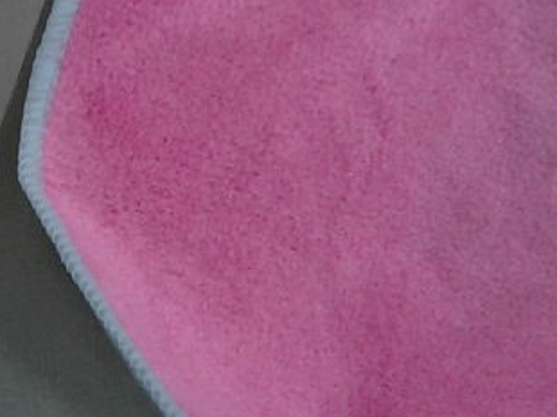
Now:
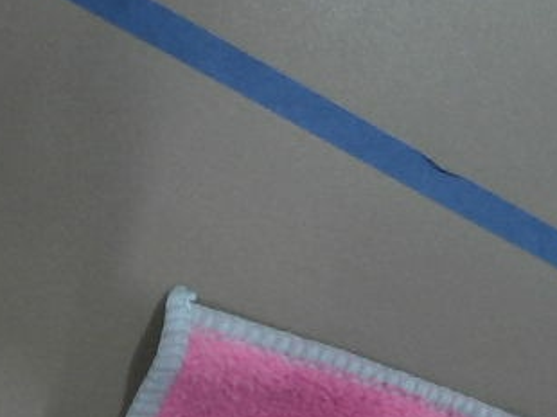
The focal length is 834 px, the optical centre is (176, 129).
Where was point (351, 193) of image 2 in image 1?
out of view
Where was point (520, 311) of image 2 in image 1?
out of view
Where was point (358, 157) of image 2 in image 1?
out of view
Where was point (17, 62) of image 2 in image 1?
out of view
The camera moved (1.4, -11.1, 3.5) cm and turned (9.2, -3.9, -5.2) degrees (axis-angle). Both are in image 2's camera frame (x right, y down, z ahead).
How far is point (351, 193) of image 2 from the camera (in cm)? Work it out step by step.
Match in image 1: out of view, so can't triangulate
Estimated depth ≈ 21.8 cm
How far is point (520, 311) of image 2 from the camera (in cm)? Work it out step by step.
Match in image 1: out of view, so can't triangulate
Estimated depth ≈ 23.3 cm
